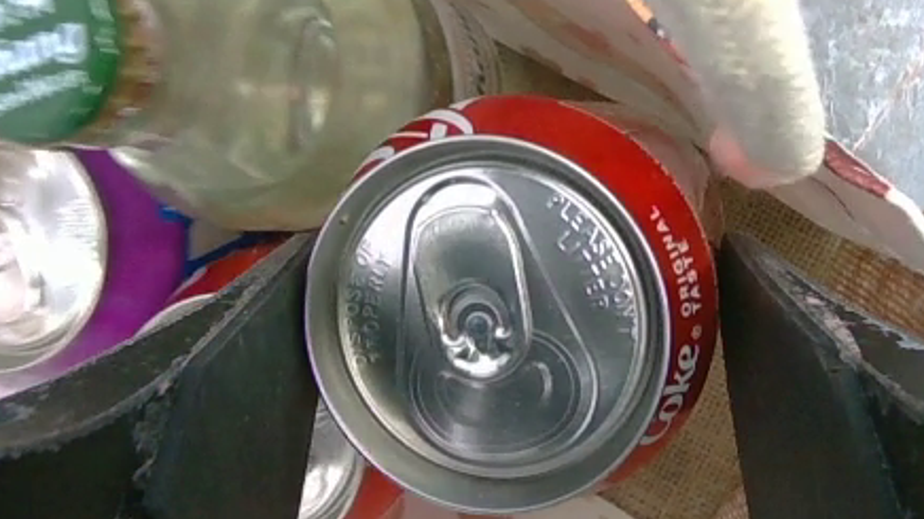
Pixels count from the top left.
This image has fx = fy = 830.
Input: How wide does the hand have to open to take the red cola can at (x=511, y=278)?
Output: about 2.3 inches
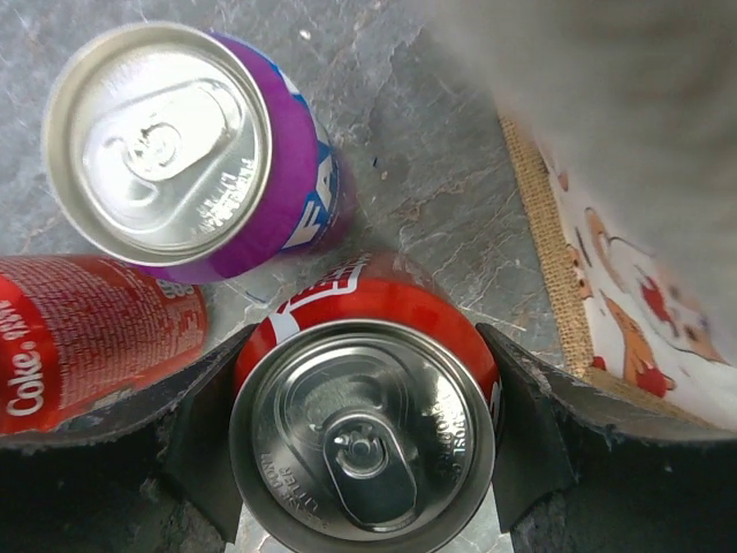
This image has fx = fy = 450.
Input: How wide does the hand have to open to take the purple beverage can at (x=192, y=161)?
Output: about 2.5 inches
